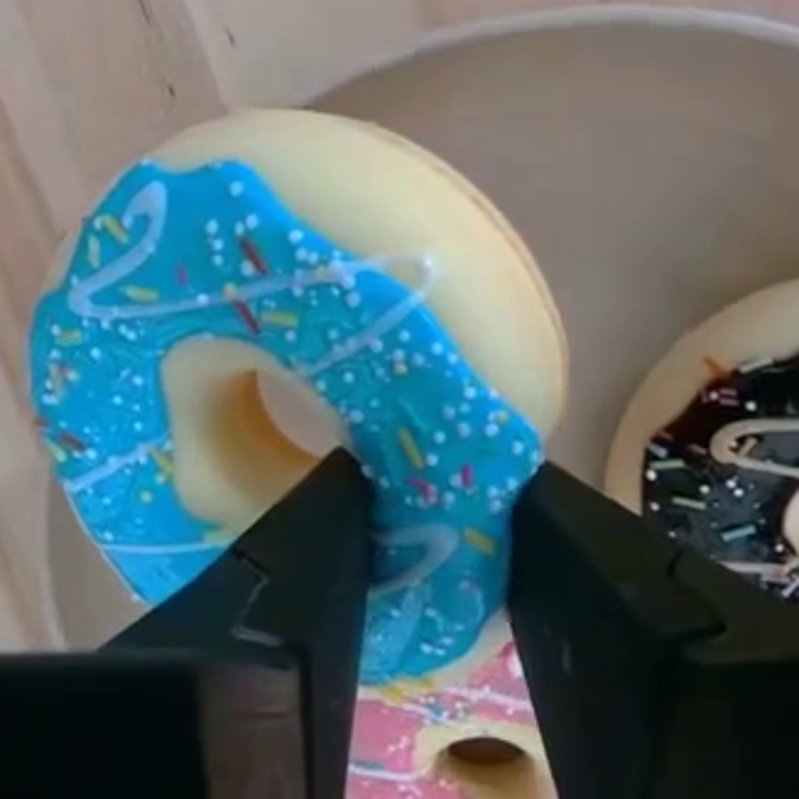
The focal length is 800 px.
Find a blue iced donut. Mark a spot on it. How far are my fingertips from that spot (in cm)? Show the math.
Where the fingertips would meet: pixel (449, 491), depth ≈ 10.9 cm
Blue iced donut: pixel (204, 263), depth ≈ 9.5 cm
Forward = object depth - fingertip depth = 9.5 - 10.9 = -1.4 cm
Right of the fingertips ≈ -3.0 cm
Down from the fingertips ≈ -2.9 cm
Total distance = √(forward² + right² + down²) = √((-1.4)² + (-3.0)² + (-2.9)²) = 4.4 cm
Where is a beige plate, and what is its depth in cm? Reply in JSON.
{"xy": [699, 148], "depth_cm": 14.2}
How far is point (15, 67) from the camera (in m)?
0.161
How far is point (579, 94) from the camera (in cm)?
14.4
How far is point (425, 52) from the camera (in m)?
0.148
